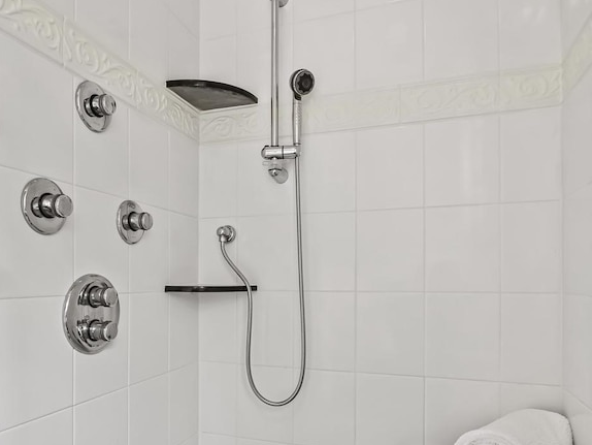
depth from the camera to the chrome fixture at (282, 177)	1.64 m
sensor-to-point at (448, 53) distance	1.52 m
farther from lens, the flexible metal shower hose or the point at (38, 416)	the flexible metal shower hose
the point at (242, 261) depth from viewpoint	1.71 m
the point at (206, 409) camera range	1.75 m
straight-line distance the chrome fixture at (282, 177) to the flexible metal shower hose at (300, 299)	0.34 m
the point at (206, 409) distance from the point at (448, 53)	1.17 m
